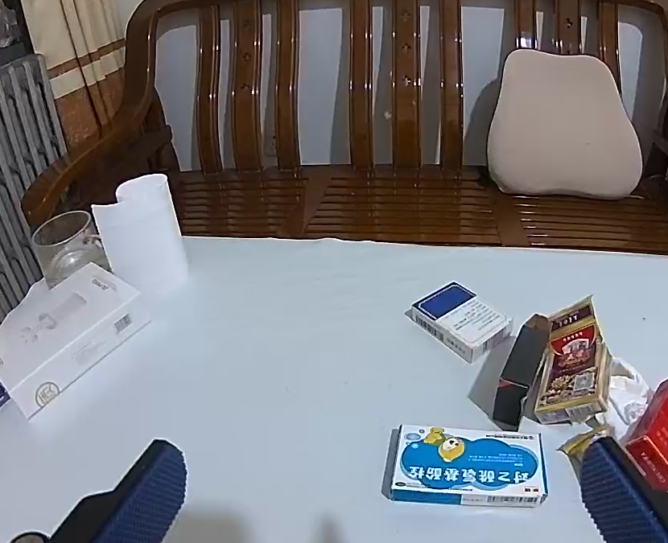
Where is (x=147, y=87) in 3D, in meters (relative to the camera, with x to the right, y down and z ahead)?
(-0.566, -0.555, 1.339)

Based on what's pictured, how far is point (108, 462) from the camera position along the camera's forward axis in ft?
1.24

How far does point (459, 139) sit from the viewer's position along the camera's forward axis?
1.30 metres

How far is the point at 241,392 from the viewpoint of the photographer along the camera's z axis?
436 millimetres

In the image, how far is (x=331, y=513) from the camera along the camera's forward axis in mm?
329

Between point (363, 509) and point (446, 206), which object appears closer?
point (363, 509)

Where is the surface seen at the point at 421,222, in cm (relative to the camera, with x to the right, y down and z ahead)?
(19.8, -11.3, 111.4)

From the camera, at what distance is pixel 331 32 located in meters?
1.33

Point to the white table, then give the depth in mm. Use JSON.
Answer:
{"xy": [257, 375], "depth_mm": 452}

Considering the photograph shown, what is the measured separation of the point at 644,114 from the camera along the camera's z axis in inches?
49.23

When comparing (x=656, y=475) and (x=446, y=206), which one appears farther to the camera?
(x=446, y=206)

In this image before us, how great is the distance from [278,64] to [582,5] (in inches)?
35.37

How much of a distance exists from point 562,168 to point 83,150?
1.19 meters

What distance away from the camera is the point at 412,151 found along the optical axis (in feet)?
4.35

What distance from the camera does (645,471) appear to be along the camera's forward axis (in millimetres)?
297

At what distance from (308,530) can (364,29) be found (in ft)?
4.28

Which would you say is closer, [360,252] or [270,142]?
[360,252]

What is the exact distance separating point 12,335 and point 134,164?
3.282 feet
